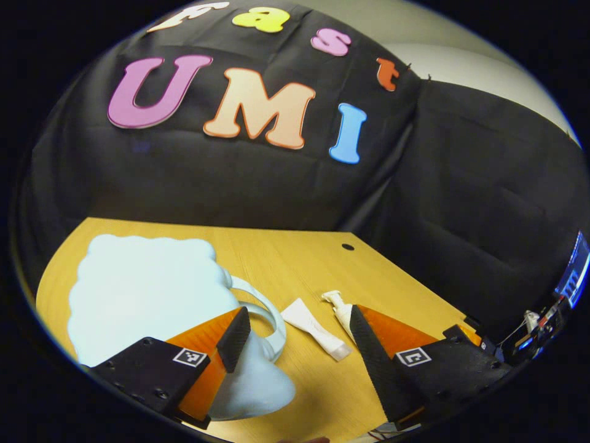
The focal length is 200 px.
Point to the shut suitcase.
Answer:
[145,295]

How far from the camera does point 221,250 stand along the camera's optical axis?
1.630 feet

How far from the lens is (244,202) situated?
64.0 cm

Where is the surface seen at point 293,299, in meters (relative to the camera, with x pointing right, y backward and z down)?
(-0.004, -0.367, 0.179)

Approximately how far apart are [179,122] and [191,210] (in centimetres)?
32.4

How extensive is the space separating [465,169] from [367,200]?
23.56 inches

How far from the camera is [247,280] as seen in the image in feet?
1.300

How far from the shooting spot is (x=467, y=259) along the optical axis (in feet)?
2.297

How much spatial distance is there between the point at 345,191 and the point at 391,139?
37.2 centimetres

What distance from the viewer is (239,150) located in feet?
1.800

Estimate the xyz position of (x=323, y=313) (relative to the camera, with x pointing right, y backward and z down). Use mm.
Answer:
(55, -345, 205)

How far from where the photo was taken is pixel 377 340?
0.086m

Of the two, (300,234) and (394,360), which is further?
(300,234)

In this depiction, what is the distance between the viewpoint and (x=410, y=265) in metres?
0.778

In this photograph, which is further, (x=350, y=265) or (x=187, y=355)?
(x=350, y=265)

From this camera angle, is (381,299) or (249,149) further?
(249,149)

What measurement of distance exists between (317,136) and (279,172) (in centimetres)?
20.3

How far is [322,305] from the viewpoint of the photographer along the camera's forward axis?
0.367 metres
